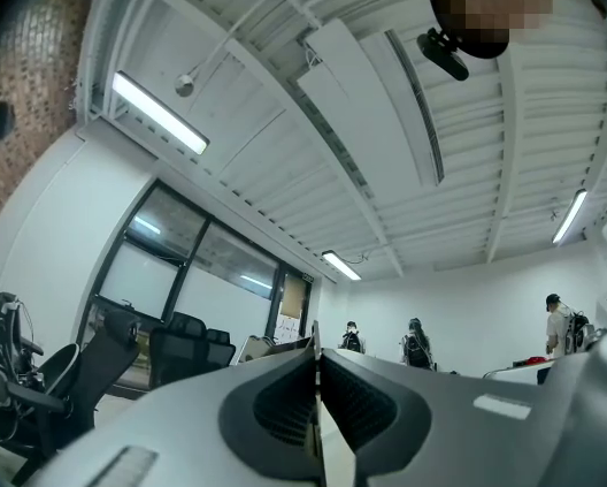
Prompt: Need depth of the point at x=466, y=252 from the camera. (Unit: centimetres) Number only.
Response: 243

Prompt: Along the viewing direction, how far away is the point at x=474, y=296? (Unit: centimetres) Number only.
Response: 217

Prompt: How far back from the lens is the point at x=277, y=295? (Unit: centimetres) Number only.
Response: 300

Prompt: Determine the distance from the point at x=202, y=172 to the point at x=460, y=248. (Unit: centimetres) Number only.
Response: 422

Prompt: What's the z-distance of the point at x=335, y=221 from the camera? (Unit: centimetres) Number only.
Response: 255

